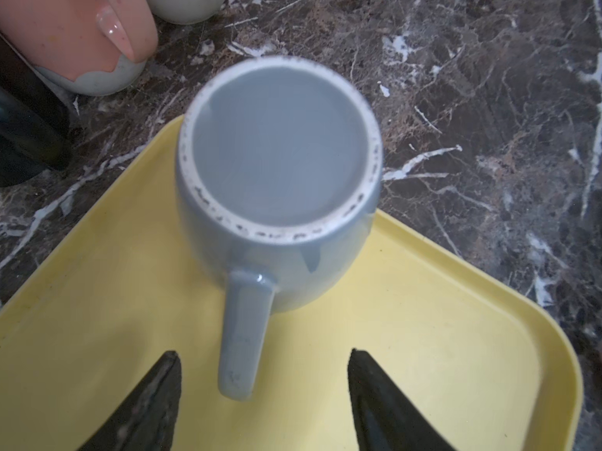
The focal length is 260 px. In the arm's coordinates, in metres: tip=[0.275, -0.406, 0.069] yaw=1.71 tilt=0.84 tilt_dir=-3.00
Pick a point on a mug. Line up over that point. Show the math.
Mug: pixel (279, 147)
Going straight down, the gripper lands at: (263, 369)
Gap right in the picture ~ 0.004 m
Gap up in the picture ~ 0.055 m
Picture right, in the arm's axes = (cos(yaw), sin(yaw)) = (cos(1.71), sin(1.71)) = (-0.139, 0.990)
Picture up, in the arm's axes = (-sin(yaw), cos(yaw)) = (-0.990, -0.139)
Move = gap right * picture right + gap up * picture up = 0.004 * (-0.139, 0.990) + 0.055 * (-0.990, -0.139) = (-0.055, -0.004) m
Target = tip + move = (0.275, -0.406) + (-0.055, -0.004) = (0.220, -0.410) m
Length of the move = sqrt((-0.055)**2 + (-0.004)**2) = 0.055 m
Lined up to begin with (within 0.02 m)? 0.055 >= 0.02, so no
